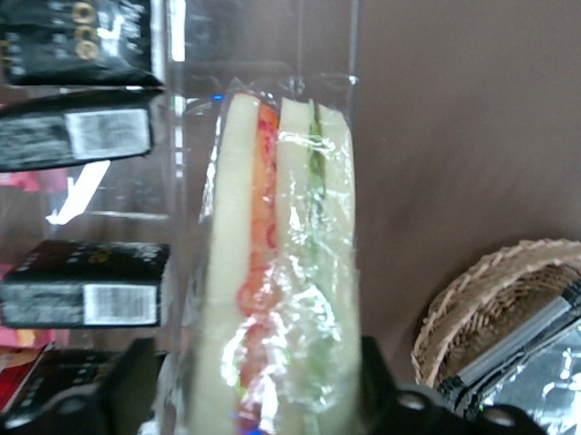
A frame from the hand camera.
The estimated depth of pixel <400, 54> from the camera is 32.2 cm.
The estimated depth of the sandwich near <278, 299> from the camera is 13.0 cm.
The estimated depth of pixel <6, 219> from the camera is 33.1 cm.
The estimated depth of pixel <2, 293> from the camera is 19.8 cm.
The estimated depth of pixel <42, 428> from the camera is 9.7 cm.
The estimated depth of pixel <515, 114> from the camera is 34.3 cm.
